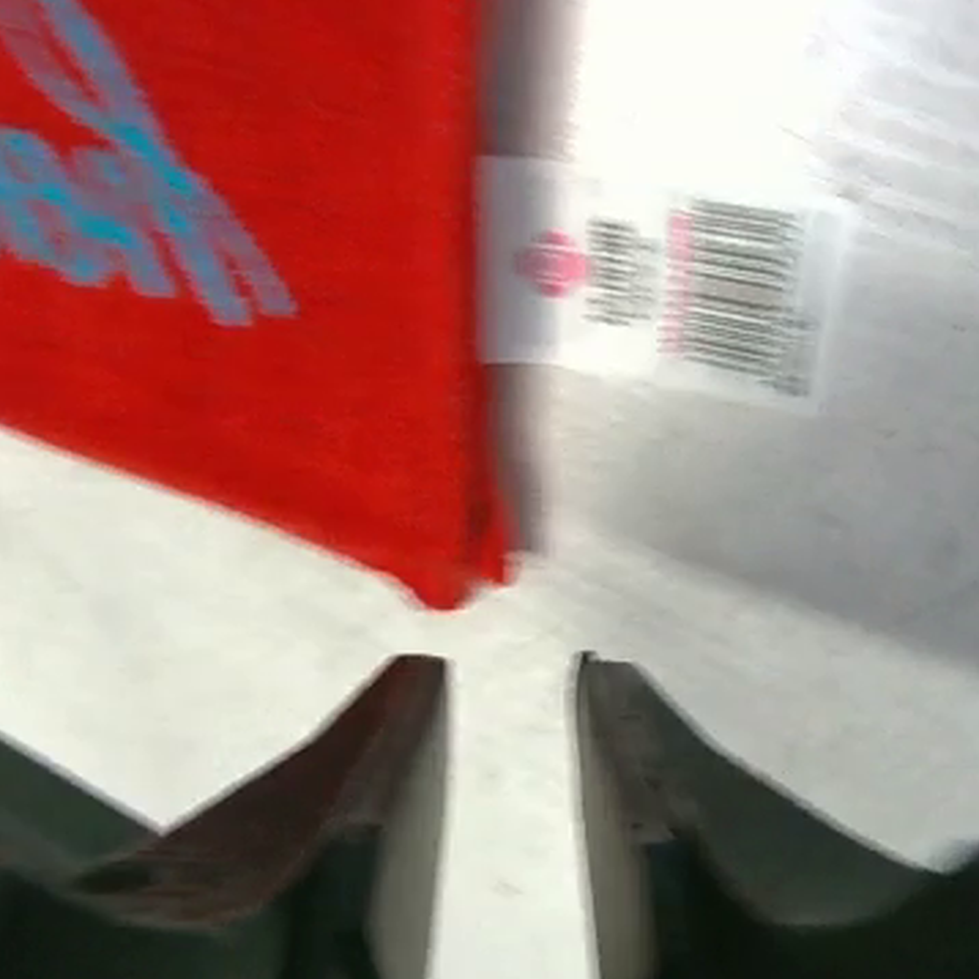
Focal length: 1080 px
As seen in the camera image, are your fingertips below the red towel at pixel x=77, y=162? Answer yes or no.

yes

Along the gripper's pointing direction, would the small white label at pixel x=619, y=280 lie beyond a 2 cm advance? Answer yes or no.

yes

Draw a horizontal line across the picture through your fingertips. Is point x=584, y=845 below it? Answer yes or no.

yes

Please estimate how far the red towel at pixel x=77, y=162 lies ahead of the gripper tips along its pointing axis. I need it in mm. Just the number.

78

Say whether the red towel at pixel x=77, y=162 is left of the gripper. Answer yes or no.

yes

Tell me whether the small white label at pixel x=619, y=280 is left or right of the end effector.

right

